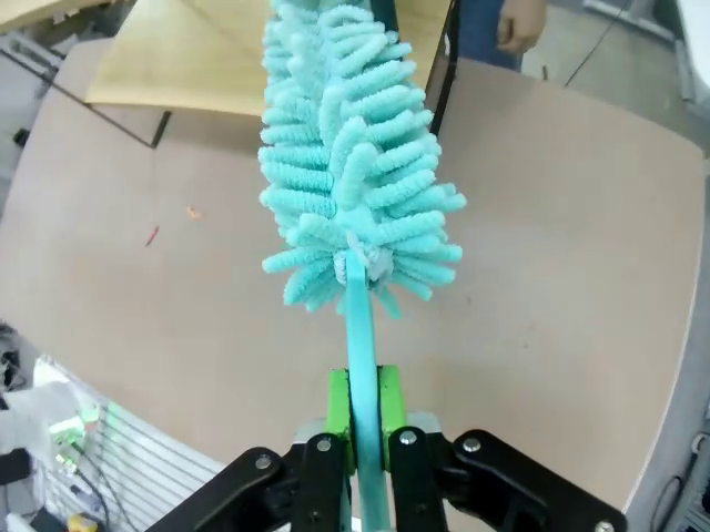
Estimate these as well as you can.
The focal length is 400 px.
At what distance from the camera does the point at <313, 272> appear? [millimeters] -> 156 mm
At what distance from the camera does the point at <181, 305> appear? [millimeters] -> 495 mm
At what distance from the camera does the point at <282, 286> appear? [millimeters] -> 472 mm
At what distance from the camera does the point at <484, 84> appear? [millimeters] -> 455 mm
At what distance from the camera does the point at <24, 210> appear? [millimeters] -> 588 mm
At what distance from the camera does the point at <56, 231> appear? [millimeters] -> 560 mm
